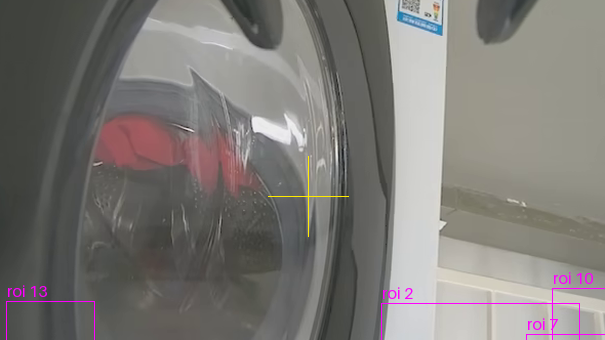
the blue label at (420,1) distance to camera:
0.607 m
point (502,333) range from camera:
1.208 m
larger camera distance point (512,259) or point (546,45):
point (512,259)
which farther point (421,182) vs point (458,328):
point (458,328)
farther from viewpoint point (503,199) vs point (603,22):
point (503,199)
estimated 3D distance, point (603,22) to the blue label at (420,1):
0.275 m
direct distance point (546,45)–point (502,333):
0.764 m
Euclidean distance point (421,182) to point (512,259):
0.915 m
